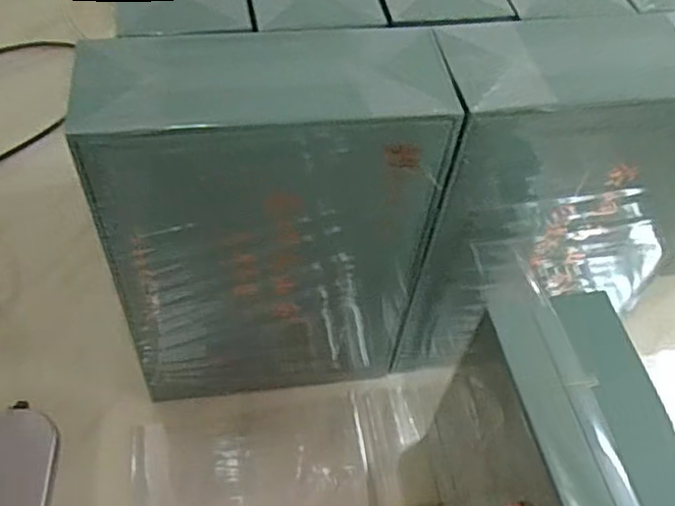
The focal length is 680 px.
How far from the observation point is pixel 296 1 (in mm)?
487

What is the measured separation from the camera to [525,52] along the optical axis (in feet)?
1.521

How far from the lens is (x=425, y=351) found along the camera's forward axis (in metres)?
0.663

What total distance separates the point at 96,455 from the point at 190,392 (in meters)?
0.106

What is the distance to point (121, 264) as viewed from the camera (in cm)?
49.1

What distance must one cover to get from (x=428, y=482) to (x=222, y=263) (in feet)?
0.967

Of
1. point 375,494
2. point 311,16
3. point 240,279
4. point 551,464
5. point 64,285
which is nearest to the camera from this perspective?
point 551,464

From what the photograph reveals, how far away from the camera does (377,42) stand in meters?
0.463

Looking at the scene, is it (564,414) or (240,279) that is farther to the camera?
(240,279)

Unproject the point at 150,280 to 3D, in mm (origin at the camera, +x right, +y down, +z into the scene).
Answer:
(-140, 21, 508)

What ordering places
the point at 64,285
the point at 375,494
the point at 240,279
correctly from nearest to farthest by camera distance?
the point at 240,279, the point at 375,494, the point at 64,285

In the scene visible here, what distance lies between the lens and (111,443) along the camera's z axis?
0.619m

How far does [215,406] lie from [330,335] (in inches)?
5.33

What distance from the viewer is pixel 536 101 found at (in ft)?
1.415

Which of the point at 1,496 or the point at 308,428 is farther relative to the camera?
the point at 308,428

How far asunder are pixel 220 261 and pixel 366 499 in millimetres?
278

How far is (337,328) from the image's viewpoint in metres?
0.707

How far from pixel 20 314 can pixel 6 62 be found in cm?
44.7

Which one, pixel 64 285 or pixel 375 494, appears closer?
pixel 375 494

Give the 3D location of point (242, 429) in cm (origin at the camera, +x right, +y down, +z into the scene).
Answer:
(-9.3, 17.3, 66.7)

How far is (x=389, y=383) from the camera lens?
0.693 m

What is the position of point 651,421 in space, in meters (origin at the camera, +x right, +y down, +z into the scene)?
(0.198, 0.106, 0.437)

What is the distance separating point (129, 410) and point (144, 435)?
2.9cm
